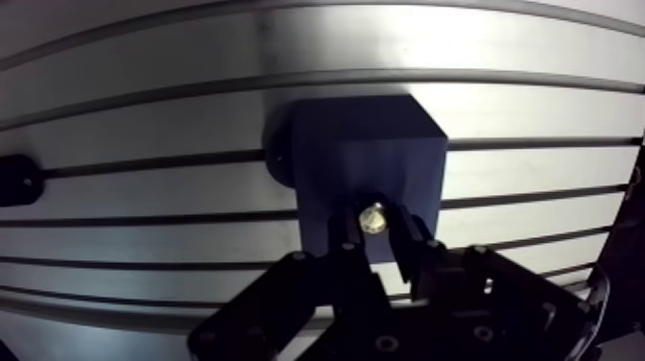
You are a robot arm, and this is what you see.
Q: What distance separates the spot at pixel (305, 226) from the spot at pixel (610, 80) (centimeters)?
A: 27.3 cm.
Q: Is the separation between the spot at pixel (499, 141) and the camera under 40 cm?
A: Yes.
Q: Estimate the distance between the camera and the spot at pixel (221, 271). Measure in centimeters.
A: 30.1 cm.
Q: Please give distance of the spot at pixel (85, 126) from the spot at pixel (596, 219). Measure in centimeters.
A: 45.4 cm.
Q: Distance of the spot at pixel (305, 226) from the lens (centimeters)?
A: 18.6 cm.
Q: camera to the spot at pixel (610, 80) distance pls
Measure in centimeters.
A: 21.7 cm.
